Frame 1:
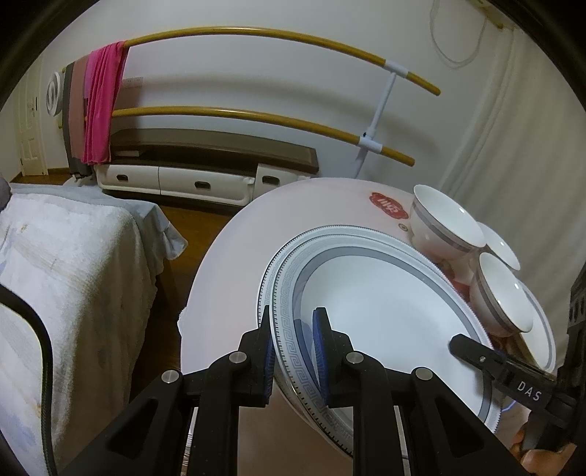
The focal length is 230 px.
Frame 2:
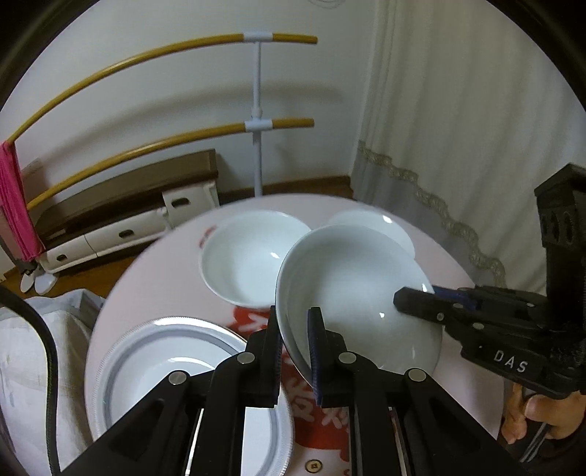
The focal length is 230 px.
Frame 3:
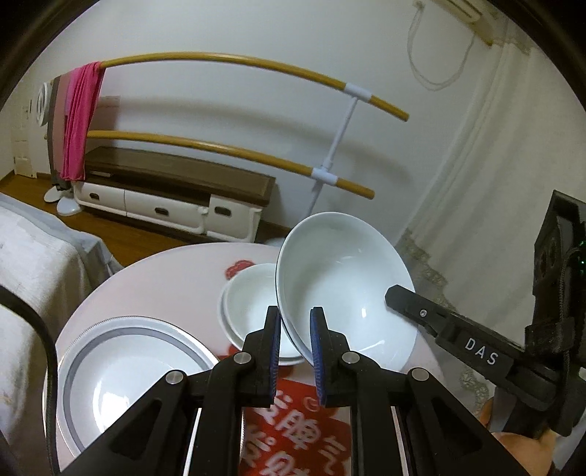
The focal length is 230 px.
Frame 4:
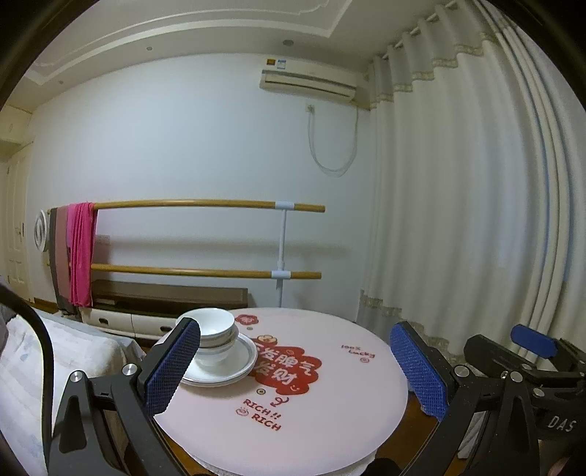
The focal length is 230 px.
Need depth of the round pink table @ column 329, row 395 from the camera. It's roughly 40.4 centimeters from the lens.
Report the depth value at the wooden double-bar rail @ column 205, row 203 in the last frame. I'd estimate 130.6 centimeters.
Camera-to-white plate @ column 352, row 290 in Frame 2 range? It's 17.2 centimeters away.
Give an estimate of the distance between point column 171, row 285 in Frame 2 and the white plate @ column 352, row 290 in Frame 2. Straight line: 32.0 centimeters.
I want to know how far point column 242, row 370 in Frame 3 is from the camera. Point column 242, row 370 in Frame 3 sits about 6.9 centimeters away.
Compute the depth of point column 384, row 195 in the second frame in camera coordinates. Looks like 120.7 centimeters.
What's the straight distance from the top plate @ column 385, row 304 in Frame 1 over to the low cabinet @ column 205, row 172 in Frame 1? It comes to 106.7 centimeters.
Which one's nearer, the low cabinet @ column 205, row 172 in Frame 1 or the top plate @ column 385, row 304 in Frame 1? The top plate is closer to the camera.
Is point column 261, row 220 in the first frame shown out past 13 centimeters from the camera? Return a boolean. true
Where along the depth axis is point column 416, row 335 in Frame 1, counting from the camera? It's about 16.1 centimeters away.
